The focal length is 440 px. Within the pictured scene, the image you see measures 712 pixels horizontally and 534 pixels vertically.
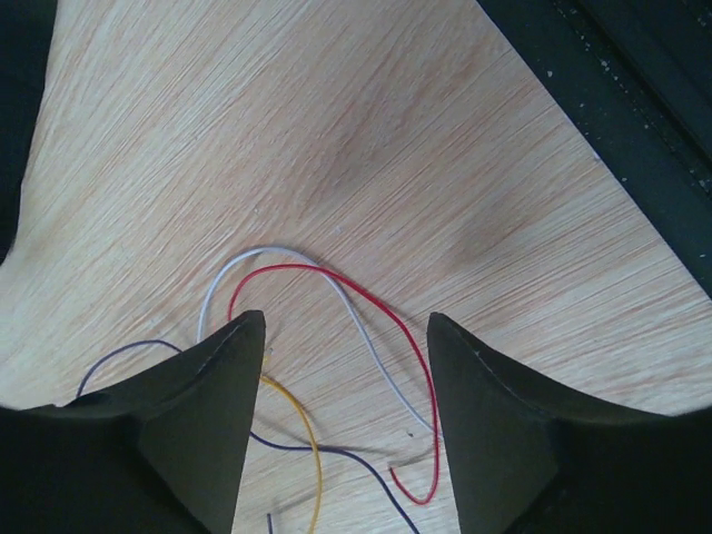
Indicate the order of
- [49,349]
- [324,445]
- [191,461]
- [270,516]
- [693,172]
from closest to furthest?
[191,461]
[693,172]
[324,445]
[270,516]
[49,349]

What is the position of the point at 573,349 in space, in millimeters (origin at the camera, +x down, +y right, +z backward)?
(29, 79, -160)

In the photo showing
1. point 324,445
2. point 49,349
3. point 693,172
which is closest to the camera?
point 693,172

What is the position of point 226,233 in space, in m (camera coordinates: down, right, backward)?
(-0.017, -0.062, -0.204)

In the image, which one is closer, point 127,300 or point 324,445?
point 324,445

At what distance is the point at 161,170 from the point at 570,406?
20.3cm

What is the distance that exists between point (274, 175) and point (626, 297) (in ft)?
0.47

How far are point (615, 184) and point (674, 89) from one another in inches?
1.46

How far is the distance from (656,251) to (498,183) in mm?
56

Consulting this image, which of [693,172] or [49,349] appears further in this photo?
[49,349]

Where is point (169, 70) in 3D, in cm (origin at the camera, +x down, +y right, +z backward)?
(-9.0, -8.6, -19.6)

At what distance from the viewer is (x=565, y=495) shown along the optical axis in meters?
0.06

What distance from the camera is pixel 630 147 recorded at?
0.14m

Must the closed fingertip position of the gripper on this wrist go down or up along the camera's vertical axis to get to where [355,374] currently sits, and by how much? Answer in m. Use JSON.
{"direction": "down", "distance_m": 0.029}

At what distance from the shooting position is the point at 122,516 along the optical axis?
0.06 metres

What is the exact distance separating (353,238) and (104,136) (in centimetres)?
14.2

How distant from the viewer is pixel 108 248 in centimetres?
23.5

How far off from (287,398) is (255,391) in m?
0.09

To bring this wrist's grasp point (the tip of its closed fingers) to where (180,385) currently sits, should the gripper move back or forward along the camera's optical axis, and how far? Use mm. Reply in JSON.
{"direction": "back", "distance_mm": 65}

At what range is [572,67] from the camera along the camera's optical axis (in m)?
0.15

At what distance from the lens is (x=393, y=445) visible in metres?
0.20

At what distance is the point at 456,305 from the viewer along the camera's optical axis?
17.2 cm

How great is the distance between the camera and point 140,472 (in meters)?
0.06

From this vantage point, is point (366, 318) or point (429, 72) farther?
point (366, 318)

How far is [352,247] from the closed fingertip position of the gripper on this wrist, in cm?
4.4

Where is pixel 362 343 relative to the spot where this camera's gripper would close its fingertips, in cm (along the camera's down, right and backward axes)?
(1.4, 0.7, -4.2)

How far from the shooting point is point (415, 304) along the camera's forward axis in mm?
178
